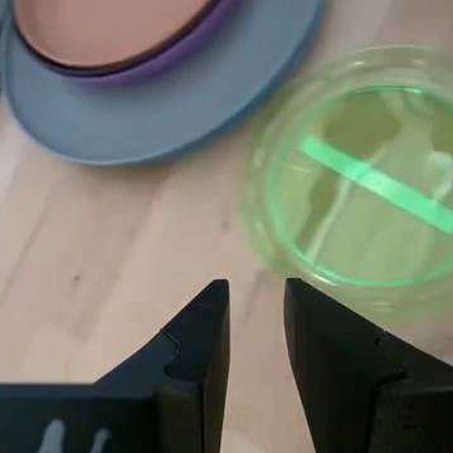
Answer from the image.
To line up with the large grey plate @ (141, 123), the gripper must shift left.
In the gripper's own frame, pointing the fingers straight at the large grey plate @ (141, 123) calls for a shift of 6.4 cm to the left and 2.8 cm up.
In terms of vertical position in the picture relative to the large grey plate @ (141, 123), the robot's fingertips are further down.
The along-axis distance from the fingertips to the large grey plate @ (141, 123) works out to 20.0 cm.
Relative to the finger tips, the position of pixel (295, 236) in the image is higher.
